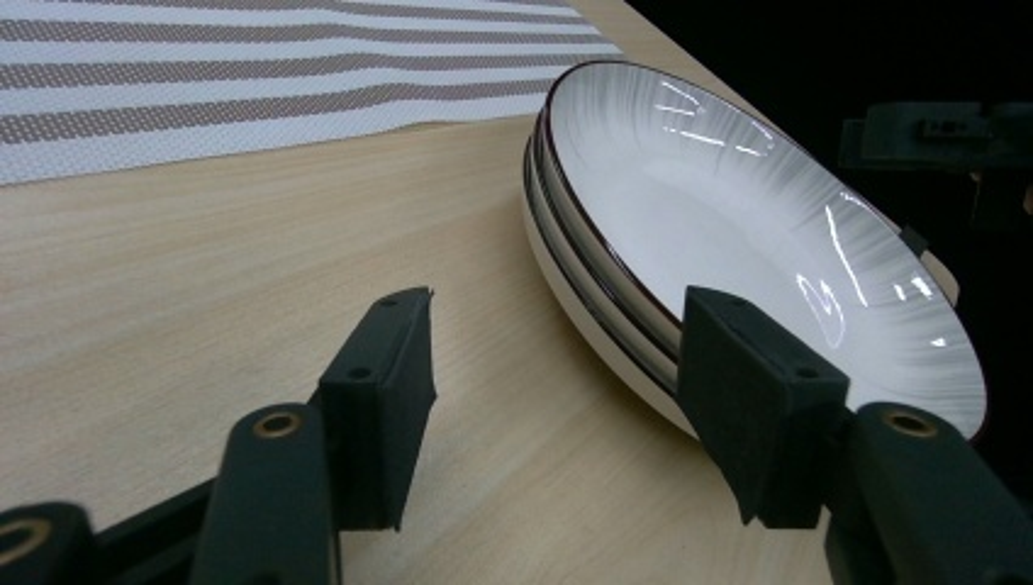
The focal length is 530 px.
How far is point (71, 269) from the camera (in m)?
0.13
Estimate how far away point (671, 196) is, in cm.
23.7
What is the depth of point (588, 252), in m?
0.14
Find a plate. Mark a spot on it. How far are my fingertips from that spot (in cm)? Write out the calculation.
Where the fingertips would meet: at (561, 327), depth ≈ 11.4 cm
Plate: at (705, 205), depth ≈ 24.5 cm
Ahead = object depth − fingertip depth = 24.5 − 11.4 = 13.1 cm
Right of the fingertips ≈ 7.8 cm
Down from the fingertips ≈ -4.8 cm
Straight-line distance = √(ahead² + right² + down²) = √(13.1² + 7.8² + (-4.8)²) = 16.0 cm
